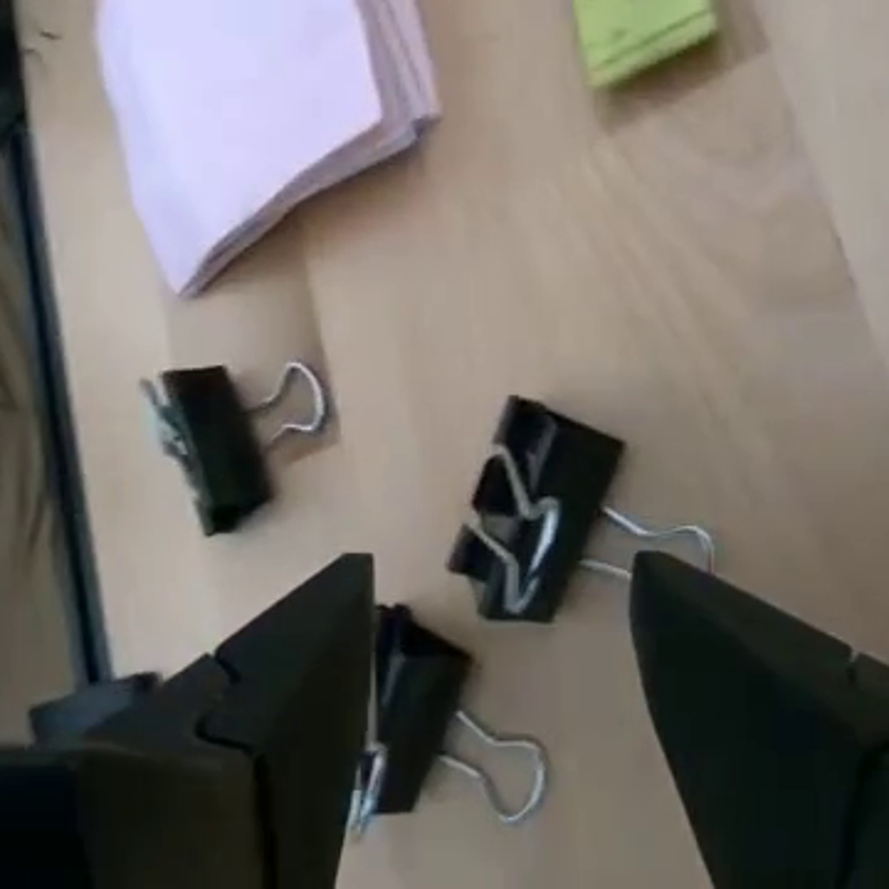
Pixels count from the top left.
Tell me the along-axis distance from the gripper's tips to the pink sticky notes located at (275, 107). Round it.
8cm
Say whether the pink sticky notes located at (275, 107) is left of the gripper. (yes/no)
yes
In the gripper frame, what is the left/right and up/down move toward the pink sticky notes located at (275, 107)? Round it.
4cm to the left, then 6cm up
